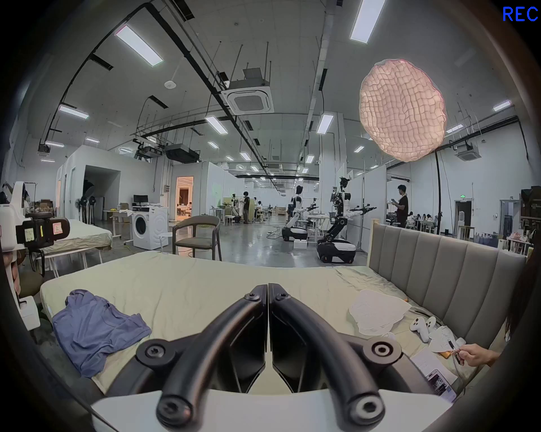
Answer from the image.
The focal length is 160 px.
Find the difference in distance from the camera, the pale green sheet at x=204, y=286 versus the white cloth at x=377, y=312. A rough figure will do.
0.3 metres.
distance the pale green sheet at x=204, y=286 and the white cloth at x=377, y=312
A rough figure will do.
About 0.8 metres, straight-line.
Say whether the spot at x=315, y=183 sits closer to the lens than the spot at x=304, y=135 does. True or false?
False.
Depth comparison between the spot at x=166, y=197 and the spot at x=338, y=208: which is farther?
The spot at x=166, y=197 is deeper.
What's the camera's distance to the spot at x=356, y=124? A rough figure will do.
The spot at x=356, y=124 sits about 5.9 metres away.
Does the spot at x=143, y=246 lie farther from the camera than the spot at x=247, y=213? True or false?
False.
